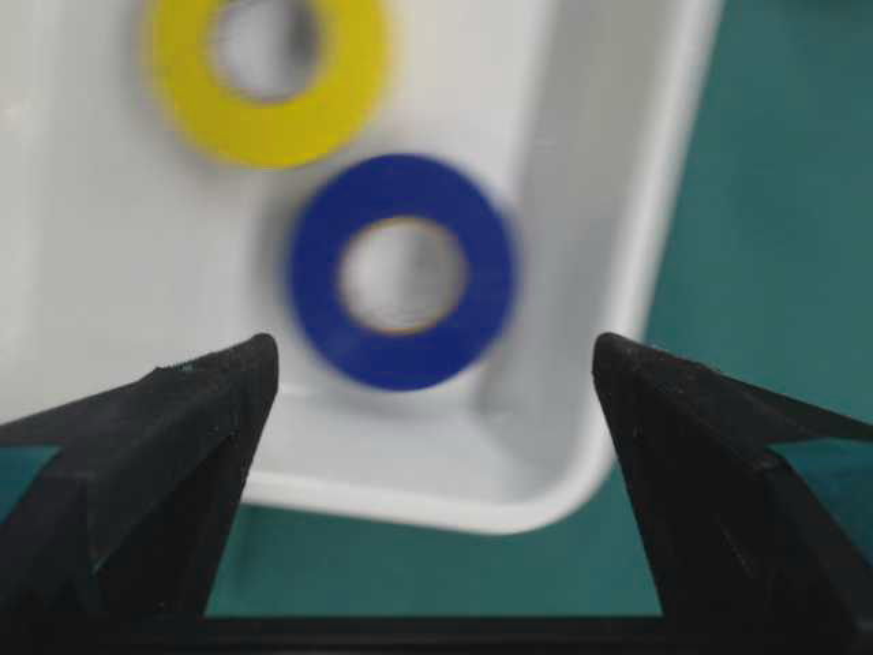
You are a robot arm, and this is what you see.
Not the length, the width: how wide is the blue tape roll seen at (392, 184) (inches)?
2.8 inches

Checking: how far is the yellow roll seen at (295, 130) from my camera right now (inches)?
10.4 inches

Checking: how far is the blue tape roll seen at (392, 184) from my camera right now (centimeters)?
26.6 centimeters

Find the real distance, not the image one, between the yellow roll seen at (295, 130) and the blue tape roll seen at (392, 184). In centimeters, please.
3.4 centimeters

